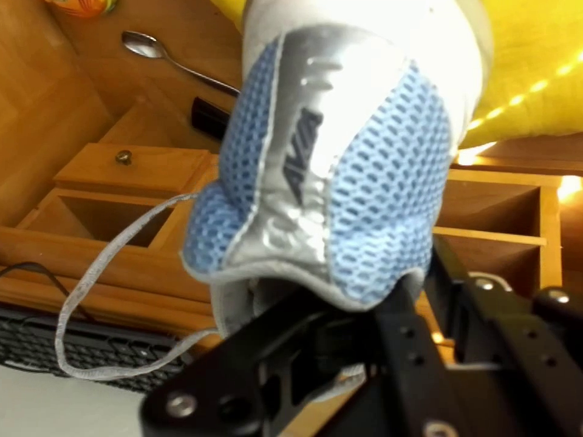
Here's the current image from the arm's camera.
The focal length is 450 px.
Input: How much distance separates the camera from the spot at (7, 206) in metres?
Output: Roughly 0.693 metres
Input: What's the depth to the sneaker at (383, 181) in metres?
Output: Roughly 0.106 metres
Input: Estimate the distance from the camera to the spot at (326, 295). Report lengths in metres.
Output: Roughly 0.106 metres
Input: Of the spot at (347, 210) and the spot at (68, 117), which one is farther from the camera?
Output: The spot at (68, 117)
Input: I want to know how far the spot at (56, 91) is from the camera. Report lengths in metres.
Output: Roughly 0.754 metres
Input: For this image, determine the depth of the spot at (33, 352). Report lengths in metres.
Output: Roughly 0.515 metres
Input: How much is the distance from the spot at (7, 206) to the sneaker at (383, 181) in metres?
Output: Roughly 0.734 metres
